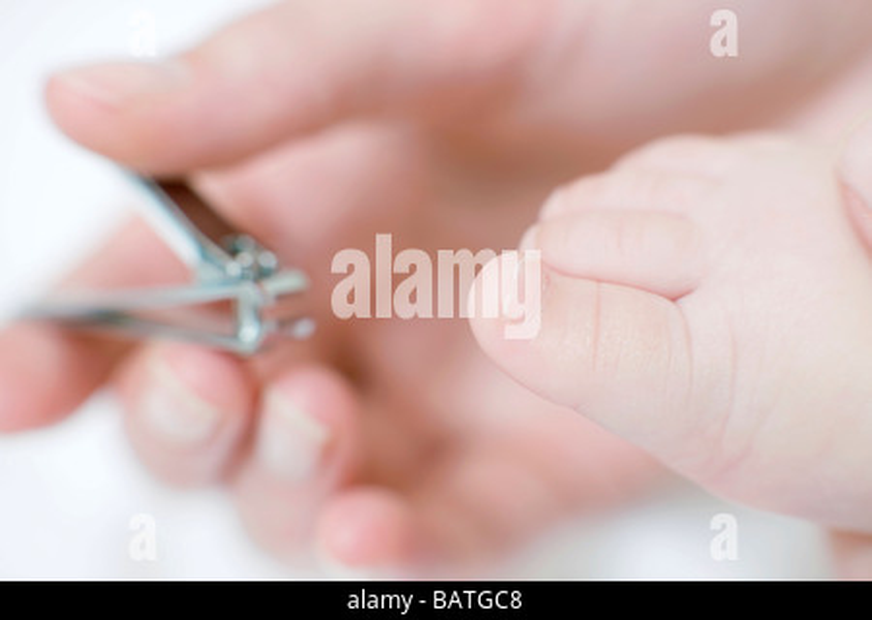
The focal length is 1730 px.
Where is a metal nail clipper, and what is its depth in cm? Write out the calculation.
Position in the image: (214, 285)
Endpoints: (28, 309), (307, 285)
Size in the image = √((307 - 28)² + (309 - 285)²) = 280 px
Real size ≈ 4.7 cm
Distance from the camera = focal length × real size / size in the image = 1730 × 4.7 / 280 = 29.0 cm
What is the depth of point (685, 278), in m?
0.233
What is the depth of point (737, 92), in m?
0.350
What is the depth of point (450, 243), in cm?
35.9
